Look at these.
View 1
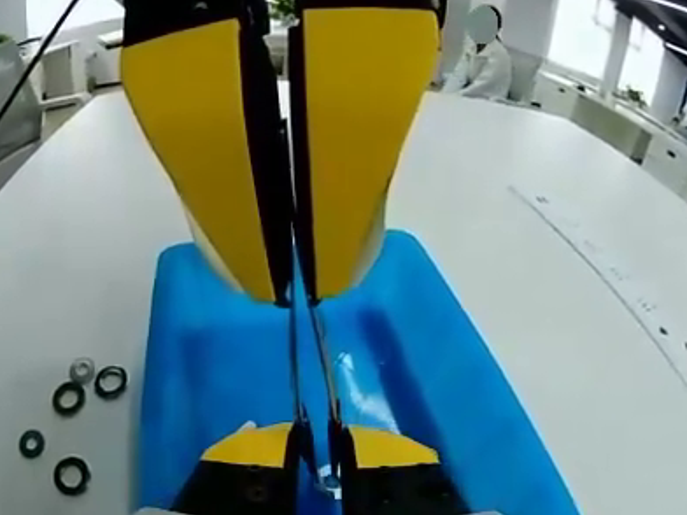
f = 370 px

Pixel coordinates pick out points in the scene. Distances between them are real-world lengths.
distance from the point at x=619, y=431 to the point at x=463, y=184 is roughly 11.2 inches
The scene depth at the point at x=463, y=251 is 10.8 inches.
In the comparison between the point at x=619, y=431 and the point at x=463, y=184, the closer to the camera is the point at x=619, y=431.
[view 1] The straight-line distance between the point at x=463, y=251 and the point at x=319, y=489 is 8.0 inches.
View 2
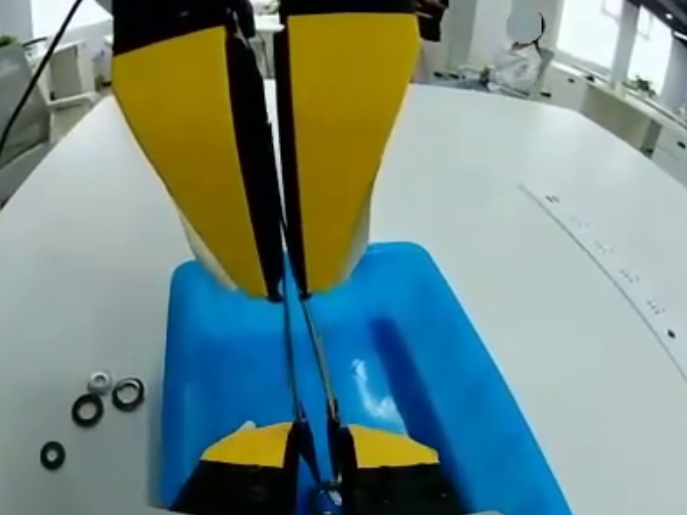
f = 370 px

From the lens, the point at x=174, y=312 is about 5.5 inches away.
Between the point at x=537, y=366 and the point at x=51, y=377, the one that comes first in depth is the point at x=51, y=377.
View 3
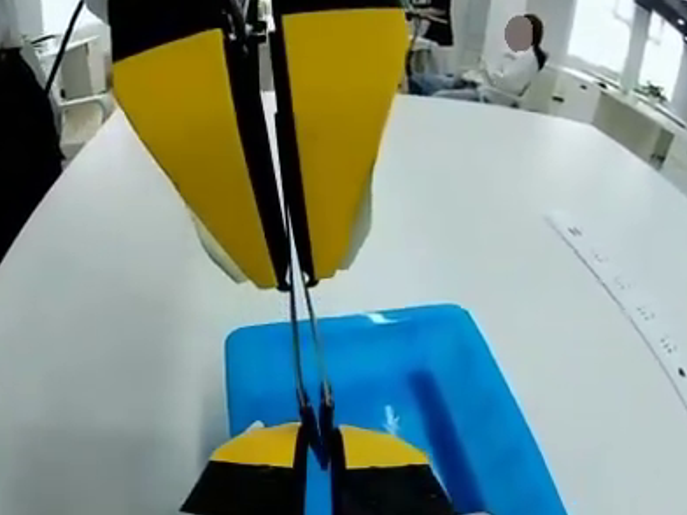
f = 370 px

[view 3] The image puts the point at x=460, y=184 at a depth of 16.3 inches.
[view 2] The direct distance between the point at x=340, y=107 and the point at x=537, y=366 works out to 7.9 inches.
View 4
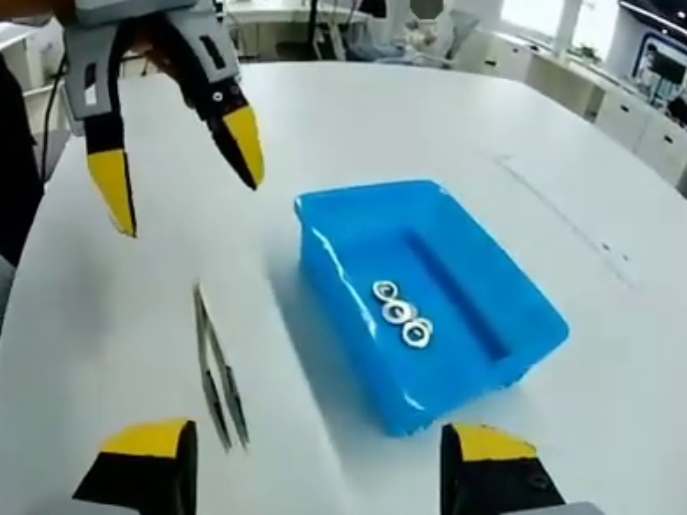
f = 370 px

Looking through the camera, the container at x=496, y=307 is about 9.5 inches away.
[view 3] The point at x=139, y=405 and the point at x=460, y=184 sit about 15.2 inches from each other.
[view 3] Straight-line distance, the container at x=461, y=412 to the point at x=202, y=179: 6.8 inches.
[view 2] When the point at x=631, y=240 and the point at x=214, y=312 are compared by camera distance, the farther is the point at x=631, y=240.
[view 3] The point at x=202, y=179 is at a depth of 2.3 inches.
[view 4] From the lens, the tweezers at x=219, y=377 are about 7.9 inches away.
